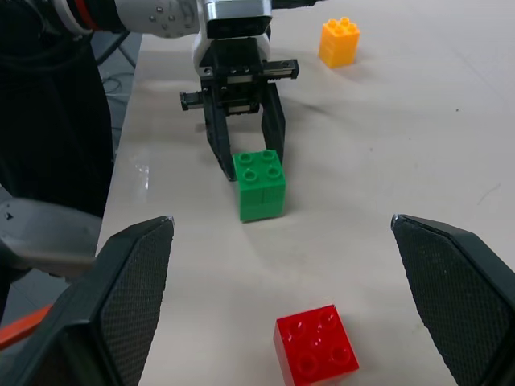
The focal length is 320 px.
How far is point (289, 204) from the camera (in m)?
0.234
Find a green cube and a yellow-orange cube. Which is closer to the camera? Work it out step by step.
Green cube: pixel (260, 174), depth ~ 20.5 cm
Yellow-orange cube: pixel (340, 34), depth ~ 32.7 cm
Compare the depths: 20.5 < 32.7
Closer to the camera: green cube
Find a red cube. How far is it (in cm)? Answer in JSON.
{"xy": [315, 354], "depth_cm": 14.3}
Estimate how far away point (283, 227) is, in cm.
22.3
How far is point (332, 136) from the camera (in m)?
0.278
